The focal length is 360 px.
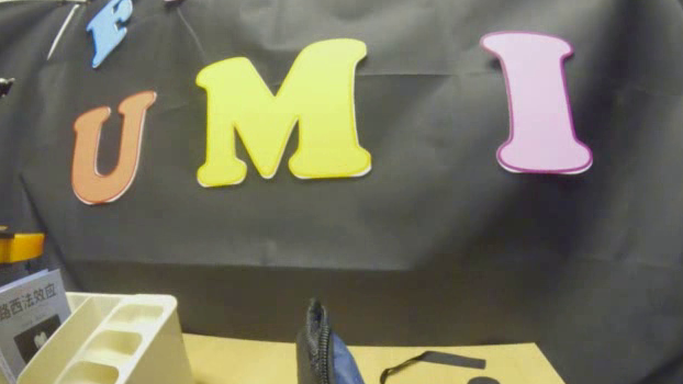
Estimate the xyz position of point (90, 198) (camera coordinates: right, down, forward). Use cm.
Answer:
(-66.9, -4.0, 80.9)

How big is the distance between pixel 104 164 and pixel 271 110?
0.49 metres

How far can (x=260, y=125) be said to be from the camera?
2.266ft

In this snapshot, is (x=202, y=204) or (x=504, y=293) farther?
(x=202, y=204)

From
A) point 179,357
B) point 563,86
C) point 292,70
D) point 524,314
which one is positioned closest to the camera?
point 179,357

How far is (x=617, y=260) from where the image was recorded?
0.50 metres

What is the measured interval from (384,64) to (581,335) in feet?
2.21

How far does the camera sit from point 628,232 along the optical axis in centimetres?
49.0

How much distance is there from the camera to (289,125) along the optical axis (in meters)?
0.67

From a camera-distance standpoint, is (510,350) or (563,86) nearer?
(563,86)

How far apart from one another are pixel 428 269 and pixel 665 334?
519mm

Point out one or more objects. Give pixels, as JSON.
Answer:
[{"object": "bookshelf", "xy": [111, 383]}]

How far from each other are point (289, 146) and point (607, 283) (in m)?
0.65

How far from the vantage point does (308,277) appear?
0.64 meters

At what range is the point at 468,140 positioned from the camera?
1.853 ft

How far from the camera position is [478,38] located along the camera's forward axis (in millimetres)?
571

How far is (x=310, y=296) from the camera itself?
641 millimetres

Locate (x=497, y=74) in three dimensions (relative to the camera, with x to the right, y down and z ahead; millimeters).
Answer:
(253, -247, 551)
